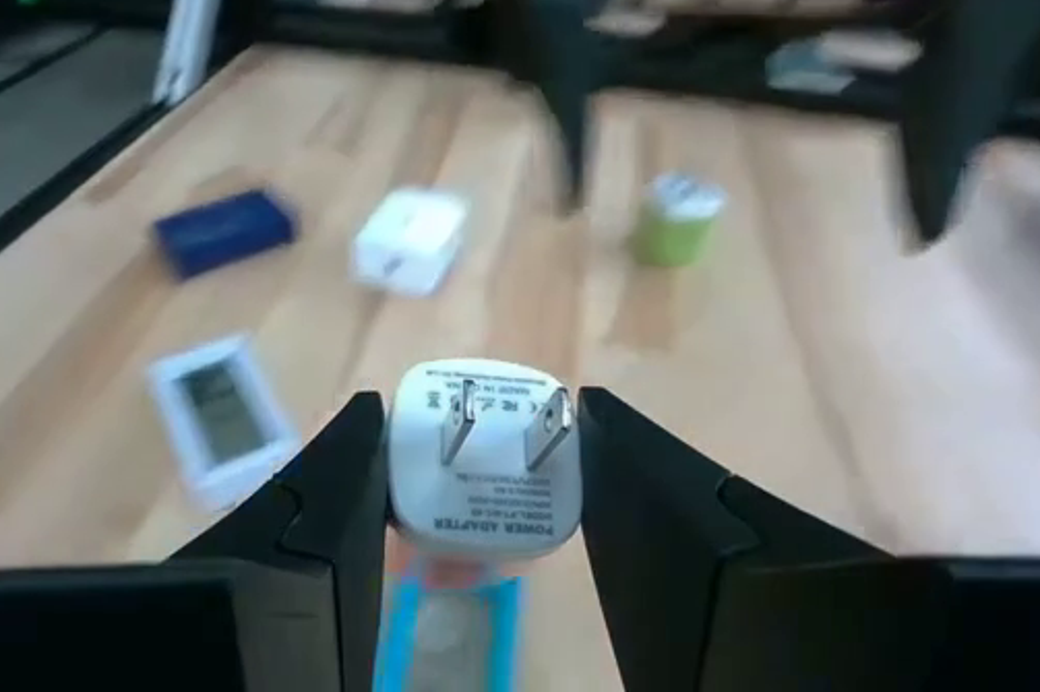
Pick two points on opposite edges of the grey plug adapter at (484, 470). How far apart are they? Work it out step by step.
Real span ≈ 3.0 cm
Endpoints: (478, 360), (489, 560)
Span in pixels = √((489 - 478)² + (560 - 360)²) = 200 px
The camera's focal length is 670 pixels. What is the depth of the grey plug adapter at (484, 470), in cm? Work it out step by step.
Depth = focal length · real span / span in pixels = 670 · 3.0 / 200 = 10.1 cm
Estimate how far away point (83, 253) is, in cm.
32.2
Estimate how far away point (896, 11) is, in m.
0.173
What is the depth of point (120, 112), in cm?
45.7
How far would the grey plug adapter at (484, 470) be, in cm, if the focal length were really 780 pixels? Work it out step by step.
Depth = focal length · real span / span in pixels = 780 · 3.0 / 200 = 11.7 cm
